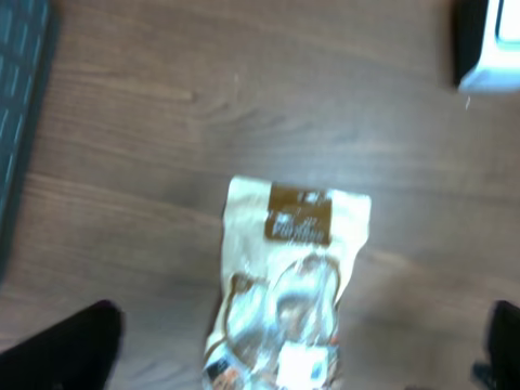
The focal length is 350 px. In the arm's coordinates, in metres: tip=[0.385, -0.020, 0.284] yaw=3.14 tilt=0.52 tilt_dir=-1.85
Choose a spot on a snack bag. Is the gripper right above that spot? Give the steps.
Snack bag: pixel (295, 228)
Where the gripper would land: (256, 240)
Gap right in the picture ≈ 0.040 m
Gap up in the picture ≈ 0.013 m
Picture right, in the arm's axes = (cos(yaw), sin(yaw)) = (cos(3.14), sin(3.14)) = (-1.000, 0.002)
Picture up, in the arm's axes = (-sin(yaw), cos(yaw)) = (-0.002, -1.000)
Move = gap right × picture right + gap up × picture up = 0.040 × (-1.000, 0.002) + 0.013 × (-0.002, -1.000) = (-0.040, -0.013) m
Target = tip + move = (0.385, -0.020) + (-0.040, -0.013) = (0.345, -0.033) m
Length of the move = √((-0.040)² + (-0.013)²) = 0.042 m
Lined up (within 0.02 m)? 0.042 ≥ 0.02, so no
